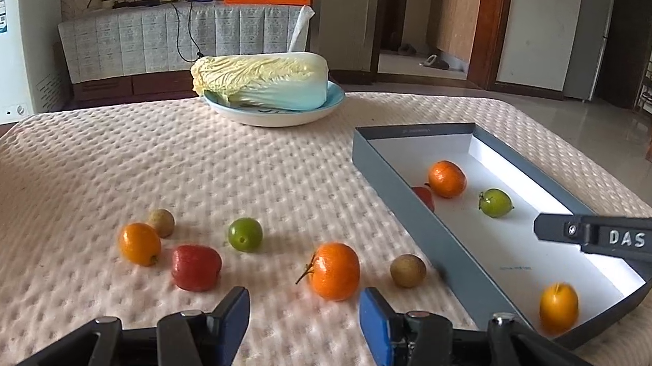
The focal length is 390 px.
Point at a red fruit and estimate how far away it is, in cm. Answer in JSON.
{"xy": [196, 267], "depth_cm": 24.9}
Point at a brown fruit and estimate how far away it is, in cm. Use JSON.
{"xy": [407, 271], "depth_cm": 26.6}
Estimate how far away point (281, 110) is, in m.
0.54
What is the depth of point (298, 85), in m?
0.50
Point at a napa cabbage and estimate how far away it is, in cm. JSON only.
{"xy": [267, 86], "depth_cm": 50.3}
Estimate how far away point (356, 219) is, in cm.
34.3
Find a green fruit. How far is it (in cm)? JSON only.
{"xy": [244, 234], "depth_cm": 28.9}
